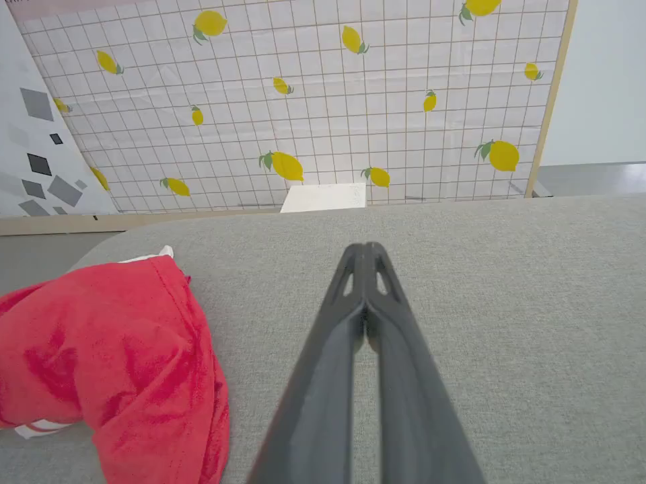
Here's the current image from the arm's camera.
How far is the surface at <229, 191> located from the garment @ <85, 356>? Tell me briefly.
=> Just about 85.2 cm.
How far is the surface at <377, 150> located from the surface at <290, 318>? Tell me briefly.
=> Just about 69.9 cm.
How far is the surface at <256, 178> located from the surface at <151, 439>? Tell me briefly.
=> Just about 84.7 cm.
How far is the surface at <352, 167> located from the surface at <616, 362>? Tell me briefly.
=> Just about 78.6 cm.
